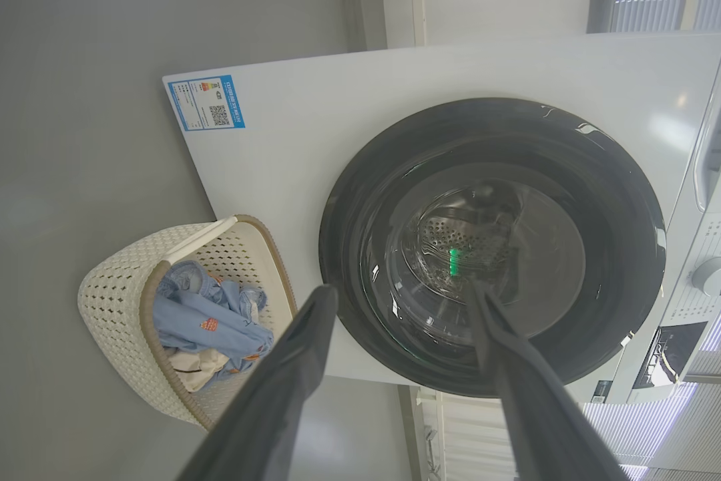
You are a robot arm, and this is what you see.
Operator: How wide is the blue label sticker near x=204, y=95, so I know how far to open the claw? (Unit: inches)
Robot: 2.6
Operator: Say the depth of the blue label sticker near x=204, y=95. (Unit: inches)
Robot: 17.2
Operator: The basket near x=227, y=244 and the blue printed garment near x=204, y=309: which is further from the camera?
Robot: basket
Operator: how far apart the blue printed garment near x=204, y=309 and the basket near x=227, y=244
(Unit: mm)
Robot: 110
